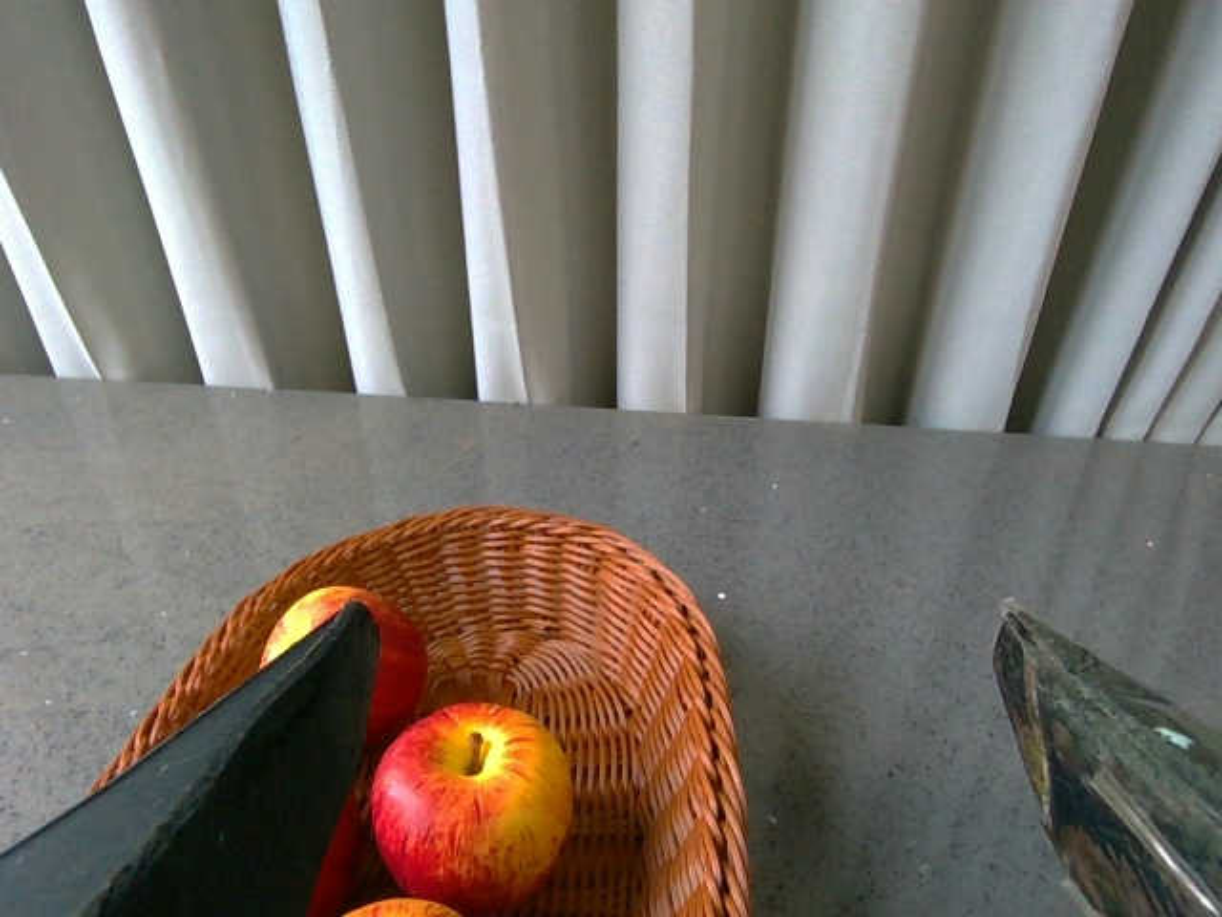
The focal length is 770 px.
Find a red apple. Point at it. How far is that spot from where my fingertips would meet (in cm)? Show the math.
Where the fingertips would meet: at (675, 631), depth ≈ 10.2 cm
Red apple: at (472, 788), depth ≈ 26.1 cm
Forward = object depth - fingertip depth = 26.1 - 10.2 = 15.9 cm
Right of the fingertips ≈ -5.6 cm
Down from the fingertips ≈ 8.8 cm
Total distance = sqrt(forward^2 + right^2 + down^2) = sqrt(15.9^2 + (-5.6)^2 + 8.8^2) = 19.0 cm
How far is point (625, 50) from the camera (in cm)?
53.6
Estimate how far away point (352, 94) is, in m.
0.560
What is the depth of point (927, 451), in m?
0.635
